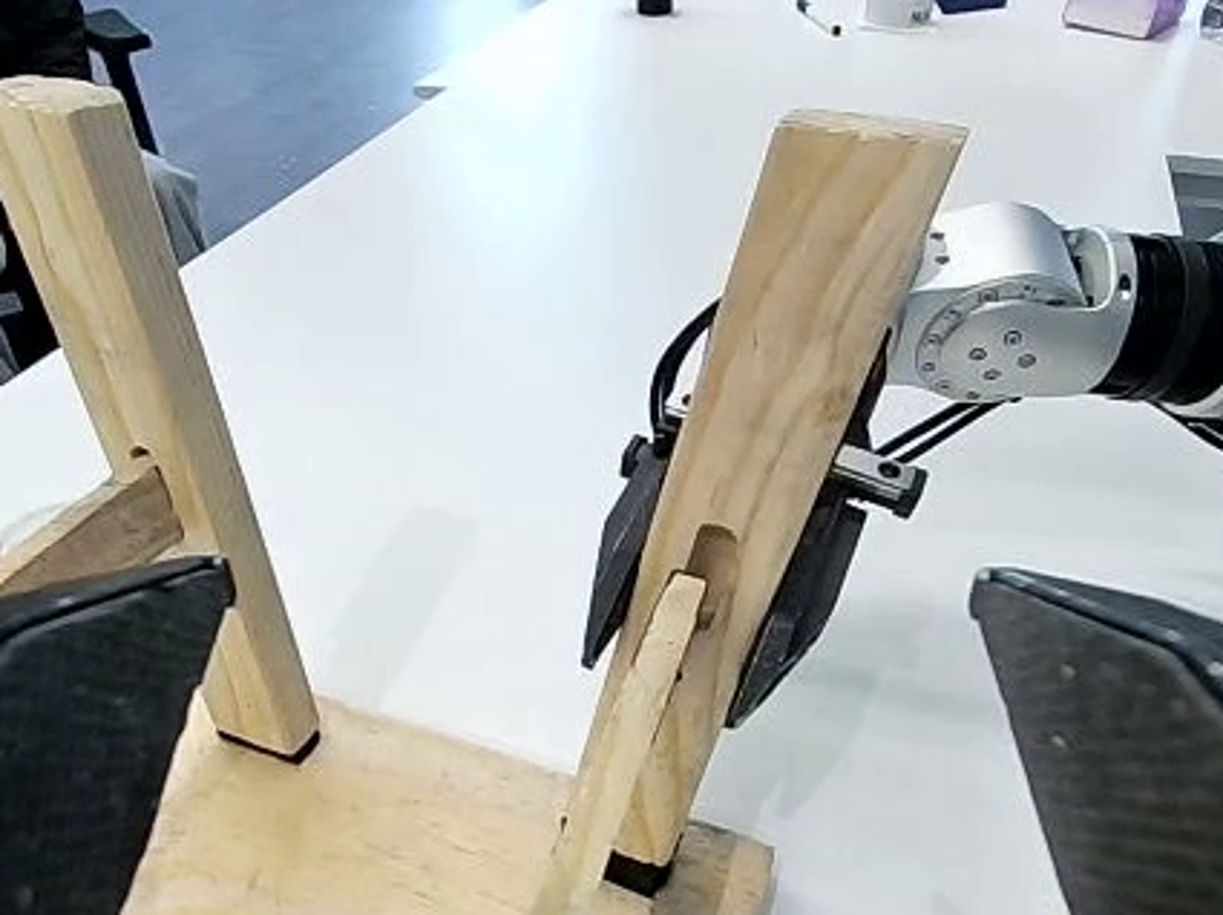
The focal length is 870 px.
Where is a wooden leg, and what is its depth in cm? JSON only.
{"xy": [56, 139], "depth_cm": 19.0}
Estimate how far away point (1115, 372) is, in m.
0.30
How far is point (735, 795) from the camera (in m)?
0.33
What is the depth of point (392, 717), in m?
0.35
